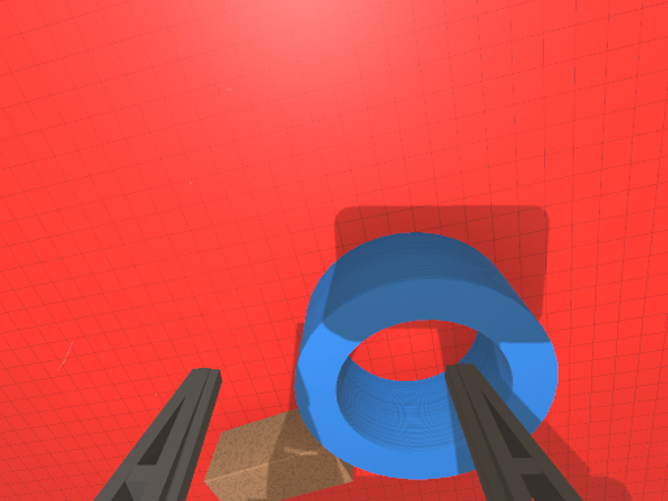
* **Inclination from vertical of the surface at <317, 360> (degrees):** 90°
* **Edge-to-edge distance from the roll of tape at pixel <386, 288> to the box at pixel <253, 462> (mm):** 10 mm
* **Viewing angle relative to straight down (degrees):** 24°
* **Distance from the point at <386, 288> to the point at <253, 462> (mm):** 140 mm
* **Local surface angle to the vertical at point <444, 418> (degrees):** 0°
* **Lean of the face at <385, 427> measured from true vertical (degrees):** 0°
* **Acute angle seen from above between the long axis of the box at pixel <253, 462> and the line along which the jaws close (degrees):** 24°
